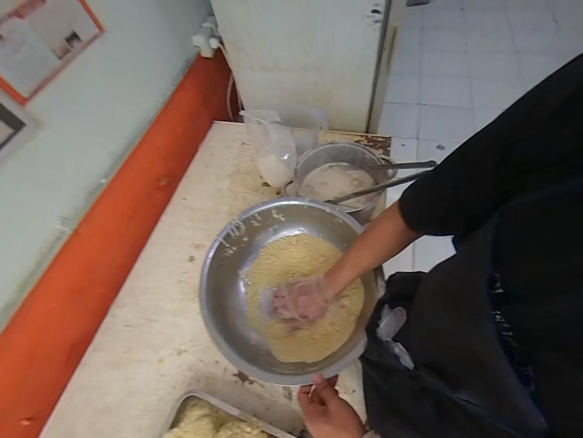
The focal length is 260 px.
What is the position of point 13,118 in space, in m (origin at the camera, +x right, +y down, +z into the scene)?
(-0.558, -0.201, 0.525)

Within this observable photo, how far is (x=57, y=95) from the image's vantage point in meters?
0.591

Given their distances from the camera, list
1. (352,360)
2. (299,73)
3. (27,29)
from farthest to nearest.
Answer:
(299,73) > (27,29) > (352,360)

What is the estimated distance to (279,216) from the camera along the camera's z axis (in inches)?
26.61

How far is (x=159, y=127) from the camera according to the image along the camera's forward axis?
0.959 metres

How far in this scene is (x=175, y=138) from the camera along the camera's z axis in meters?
1.007

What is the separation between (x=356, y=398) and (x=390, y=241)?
34.3 centimetres

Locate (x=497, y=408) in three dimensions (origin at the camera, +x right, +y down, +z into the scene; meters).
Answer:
(0.169, 0.155, 0.215)

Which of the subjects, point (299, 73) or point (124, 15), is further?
point (124, 15)

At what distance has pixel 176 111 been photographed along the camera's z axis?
995mm

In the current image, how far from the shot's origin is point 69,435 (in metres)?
0.559

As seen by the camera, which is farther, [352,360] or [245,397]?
[245,397]

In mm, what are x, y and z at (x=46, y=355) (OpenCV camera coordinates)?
(-639, 357, 683)

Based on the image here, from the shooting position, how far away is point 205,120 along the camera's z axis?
1090 mm

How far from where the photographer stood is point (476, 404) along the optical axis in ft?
0.785

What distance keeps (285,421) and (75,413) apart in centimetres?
46.7

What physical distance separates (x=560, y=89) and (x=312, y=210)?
0.467m

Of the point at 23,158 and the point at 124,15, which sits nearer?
the point at 23,158

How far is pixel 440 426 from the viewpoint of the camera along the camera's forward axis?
331 millimetres

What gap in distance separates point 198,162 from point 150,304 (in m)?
0.495

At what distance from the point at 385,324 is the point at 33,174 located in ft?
2.628

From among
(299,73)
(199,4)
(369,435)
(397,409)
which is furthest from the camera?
(199,4)

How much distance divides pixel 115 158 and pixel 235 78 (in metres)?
0.530
